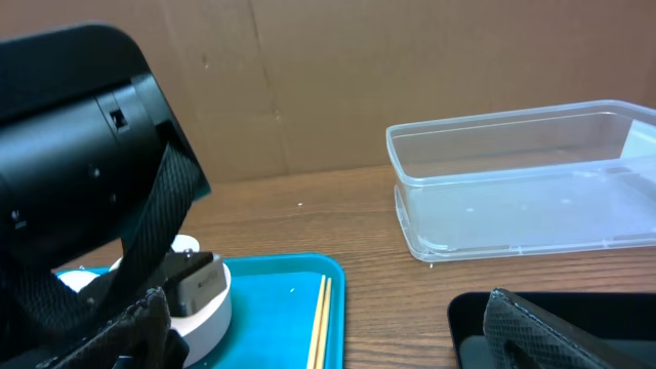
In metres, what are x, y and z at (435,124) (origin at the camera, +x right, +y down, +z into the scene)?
(0.153, -0.082, 0.462)

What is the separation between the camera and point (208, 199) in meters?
0.612

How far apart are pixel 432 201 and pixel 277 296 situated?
0.190 m

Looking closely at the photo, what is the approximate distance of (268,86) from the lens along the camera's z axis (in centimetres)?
57.8

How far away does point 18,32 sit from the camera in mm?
571

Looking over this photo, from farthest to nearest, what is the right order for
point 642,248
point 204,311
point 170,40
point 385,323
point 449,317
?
1. point 170,40
2. point 642,248
3. point 385,323
4. point 204,311
5. point 449,317

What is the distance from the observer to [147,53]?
0.567 m

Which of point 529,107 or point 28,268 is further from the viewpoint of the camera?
point 529,107

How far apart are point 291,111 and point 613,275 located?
48.8cm

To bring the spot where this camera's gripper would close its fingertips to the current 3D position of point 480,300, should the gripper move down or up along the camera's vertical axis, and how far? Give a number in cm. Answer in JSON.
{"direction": "down", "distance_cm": 5.9}

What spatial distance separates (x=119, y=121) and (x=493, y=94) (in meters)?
0.582

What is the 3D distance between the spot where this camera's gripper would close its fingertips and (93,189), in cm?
7.6

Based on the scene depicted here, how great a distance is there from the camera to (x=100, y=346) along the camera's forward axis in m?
0.068

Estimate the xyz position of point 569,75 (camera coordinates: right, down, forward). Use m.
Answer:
(0.391, -0.173, 0.527)

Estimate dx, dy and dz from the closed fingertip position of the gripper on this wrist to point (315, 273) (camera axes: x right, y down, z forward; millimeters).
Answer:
(-11, 67, 282)

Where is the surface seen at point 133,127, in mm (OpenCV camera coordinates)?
(-58, -17, 101)

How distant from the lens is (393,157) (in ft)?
1.266

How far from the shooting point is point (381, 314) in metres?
0.317

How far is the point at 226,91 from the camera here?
58.8 centimetres

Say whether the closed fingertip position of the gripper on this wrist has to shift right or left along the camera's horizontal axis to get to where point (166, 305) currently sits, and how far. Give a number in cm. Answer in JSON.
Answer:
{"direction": "left", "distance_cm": 4.5}

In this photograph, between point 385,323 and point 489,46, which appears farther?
point 489,46

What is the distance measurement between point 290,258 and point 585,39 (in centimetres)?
54.6

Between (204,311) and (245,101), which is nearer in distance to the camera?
(204,311)

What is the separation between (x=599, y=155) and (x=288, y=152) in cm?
48.9

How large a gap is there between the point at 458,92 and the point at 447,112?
36 mm

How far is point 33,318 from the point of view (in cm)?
10.9

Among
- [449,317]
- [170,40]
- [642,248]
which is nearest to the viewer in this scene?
[449,317]
